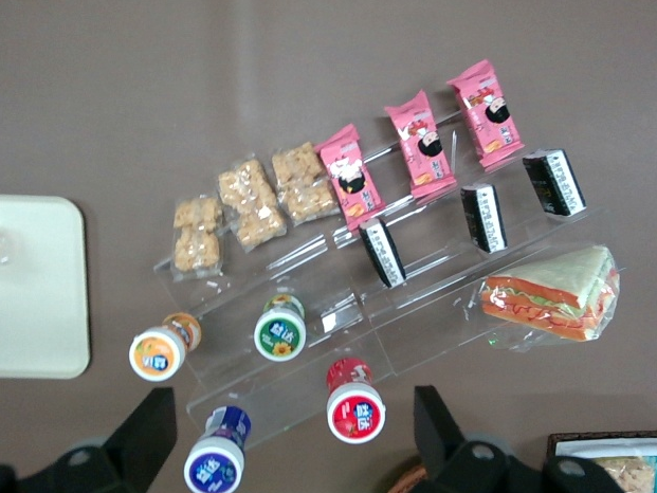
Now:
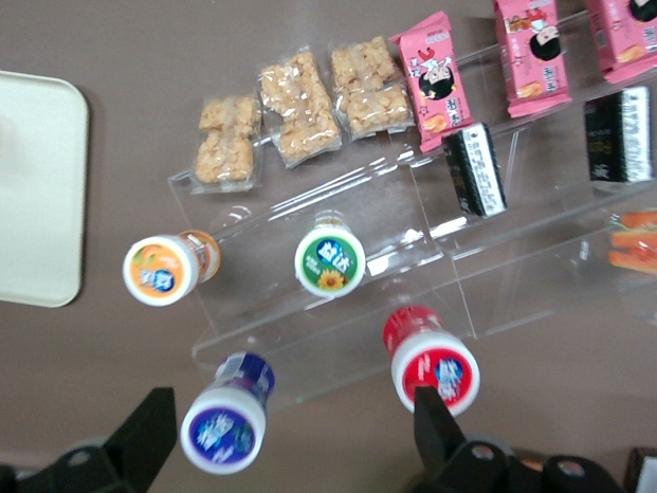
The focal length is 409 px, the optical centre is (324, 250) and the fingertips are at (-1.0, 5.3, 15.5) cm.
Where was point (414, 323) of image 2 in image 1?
[342, 375]
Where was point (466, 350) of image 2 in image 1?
[375, 395]
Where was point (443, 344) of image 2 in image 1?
[358, 392]
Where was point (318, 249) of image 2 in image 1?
[270, 328]
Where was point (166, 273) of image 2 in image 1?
[161, 357]
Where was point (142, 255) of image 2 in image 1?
[142, 346]
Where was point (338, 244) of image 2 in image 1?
[284, 323]
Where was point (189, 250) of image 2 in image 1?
[176, 336]
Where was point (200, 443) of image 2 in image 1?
[198, 479]
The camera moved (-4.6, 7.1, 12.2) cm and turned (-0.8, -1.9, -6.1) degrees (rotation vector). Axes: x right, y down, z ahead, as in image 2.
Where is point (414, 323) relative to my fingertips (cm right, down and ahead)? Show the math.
Same point in image 1: (342, 375)
Lens distortion: small
Without the rotation = (342, 375) rotated by (0.8, 1.9, 6.1) degrees = (342, 371)
Shift in x = 342 - 414 = -72 px
Pixels from centre = 342 - 324 = 18 px
Depth = (focal length * move right - pixels from centre * move ahead) / shift = (409 * (-4.6) - 18 * 12.2) / (-72) = (-1881.4 - 219.6) / (-72) = -2101 / (-72) = 29.2 cm
Right of the camera = (x - centre x) * depth / focal length = (414 - 324) * 29.2 / 409 = 6.4 cm
Down from the camera = (y - centre y) * depth / focal length = (323 - 250) * 29.2 / 409 = 5.2 cm
From the fingertips = (right, down, depth) - fingertips = (6.4, 5.2, 29.2) - (-1.0, 5.3, 15.5) = (7.4, -0.1, 13.7) cm
Between the fingers? no
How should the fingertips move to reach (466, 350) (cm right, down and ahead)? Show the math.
Same point in image 1: (375, 395)
Lens distortion: small
Without the rotation = (375, 395) rotated by (0.8, 1.9, 6.1) degrees = (373, 394)
Shift in x = 373 - 466 = -93 px
Pixels from centre = 373 - 324 = 49 px
Depth = (focal length * move right - pixels from centre * move ahead) / shift = (409 * (-4.6) - 49 * 12.2) / (-93) = (-1881.4 - 597.8) / (-93) = -2479.2 / (-93) = 26.7 cm
Right of the camera = (x - centre x) * depth / focal length = (466 - 324) * 26.7 / 409 = 9.3 cm
Down from the camera = (y - centre y) * depth / focal length = (350 - 250) * 26.7 / 409 = 6.5 cm
From the fingertips = (right, down, depth) - fingertips = (9.3, 6.5, 26.7) - (-1.0, 5.3, 15.5) = (10.3, 1.2, 11.2) cm
Between the fingers? no
